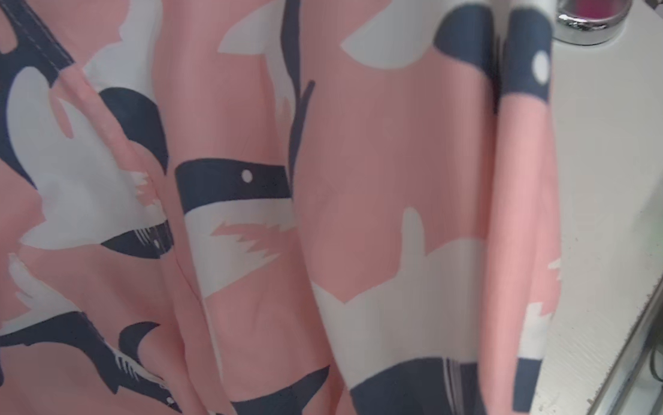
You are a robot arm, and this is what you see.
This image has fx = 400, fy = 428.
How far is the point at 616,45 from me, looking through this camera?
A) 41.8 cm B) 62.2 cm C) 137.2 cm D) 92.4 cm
A) 41.8 cm

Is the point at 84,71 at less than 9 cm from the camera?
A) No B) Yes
A) No

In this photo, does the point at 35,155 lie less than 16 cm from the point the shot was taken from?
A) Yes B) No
B) No

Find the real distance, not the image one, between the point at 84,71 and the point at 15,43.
2.6 cm.

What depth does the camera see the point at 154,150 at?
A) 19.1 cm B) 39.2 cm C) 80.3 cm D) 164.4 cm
A) 19.1 cm

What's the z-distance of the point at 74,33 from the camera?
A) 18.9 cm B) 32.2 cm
A) 18.9 cm

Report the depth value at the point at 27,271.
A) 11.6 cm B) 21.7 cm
B) 21.7 cm

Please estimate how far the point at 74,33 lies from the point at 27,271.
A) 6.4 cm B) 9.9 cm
B) 9.9 cm

